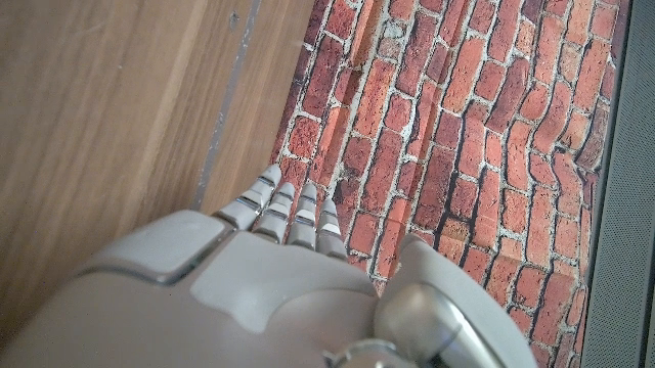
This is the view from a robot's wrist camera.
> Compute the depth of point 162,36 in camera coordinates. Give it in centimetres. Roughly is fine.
13 centimetres from the camera.
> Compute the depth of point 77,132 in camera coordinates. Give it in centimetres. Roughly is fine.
10 centimetres from the camera.
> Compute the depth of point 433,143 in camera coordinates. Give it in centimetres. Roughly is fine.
56 centimetres from the camera.
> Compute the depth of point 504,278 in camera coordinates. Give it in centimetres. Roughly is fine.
53 centimetres from the camera.
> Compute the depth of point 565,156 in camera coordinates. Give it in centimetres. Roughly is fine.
61 centimetres from the camera.
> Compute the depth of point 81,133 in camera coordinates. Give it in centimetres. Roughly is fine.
11 centimetres from the camera.
